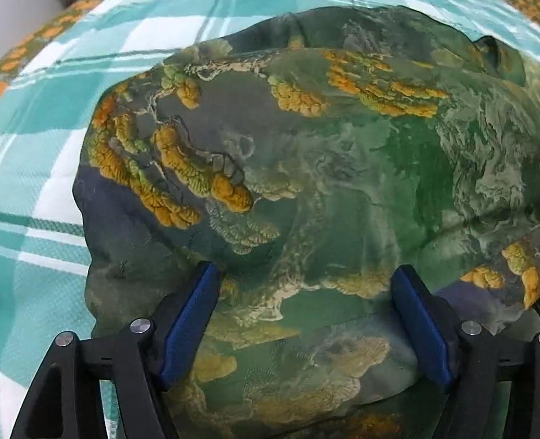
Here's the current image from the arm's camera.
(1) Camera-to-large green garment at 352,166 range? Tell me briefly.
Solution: Roughly 4.3 in from the viewpoint.
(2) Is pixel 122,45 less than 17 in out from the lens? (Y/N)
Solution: Y
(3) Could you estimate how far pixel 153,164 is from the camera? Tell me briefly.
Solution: About 4.3 in.
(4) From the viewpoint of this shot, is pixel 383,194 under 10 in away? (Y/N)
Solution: Y
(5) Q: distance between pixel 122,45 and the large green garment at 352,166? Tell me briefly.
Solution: I'd say 9.4 in.
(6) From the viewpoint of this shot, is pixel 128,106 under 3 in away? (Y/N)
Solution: N
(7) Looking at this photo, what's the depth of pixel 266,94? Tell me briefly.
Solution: 4.7 in or so.
